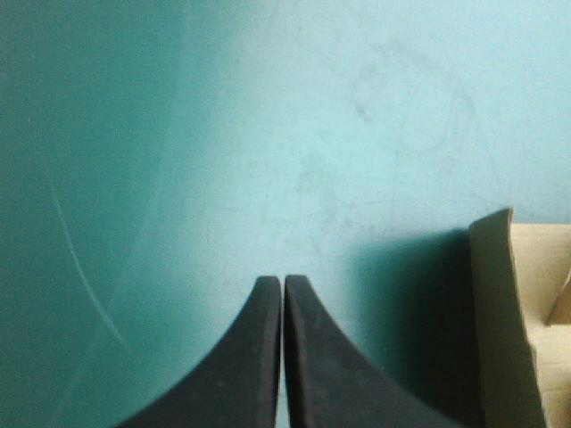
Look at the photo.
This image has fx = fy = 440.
Question: How far into the scene is the spot at pixel <353, 298>, counting from the camera, in cm? Round it.
Answer: In camera coordinates, the spot at pixel <353, 298> has a depth of 28 cm.

Question: How far into the scene is the spot at pixel <551, 82>, counting from the camera, in cm? Round it.
Answer: In camera coordinates, the spot at pixel <551, 82> has a depth of 36 cm.

Question: How far into the scene is the spot at pixel <111, 90>, counting from the camera, in cm? Round it.
Answer: In camera coordinates, the spot at pixel <111, 90> has a depth of 27 cm.

Question: How far into the scene is the spot at pixel <333, 216>, counting from the camera, in cm? Round it.
Answer: In camera coordinates, the spot at pixel <333, 216> has a depth of 29 cm.

Question: How far into the scene is the spot at pixel <76, 271>, counting from the camera, in cm? Round it.
Answer: In camera coordinates, the spot at pixel <76, 271> has a depth of 24 cm.

